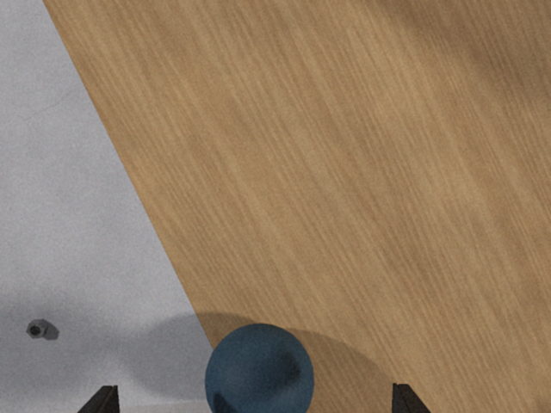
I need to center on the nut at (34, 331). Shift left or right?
Left.

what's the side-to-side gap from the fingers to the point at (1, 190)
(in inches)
5.6 inches to the left.

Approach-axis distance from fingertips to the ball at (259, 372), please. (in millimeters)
Roughly 26 millimeters.

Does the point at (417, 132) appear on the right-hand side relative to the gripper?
Yes.

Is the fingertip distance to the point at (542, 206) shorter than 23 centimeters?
Yes.

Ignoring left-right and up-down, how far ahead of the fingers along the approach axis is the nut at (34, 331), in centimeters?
Roughly 7.6 centimeters.

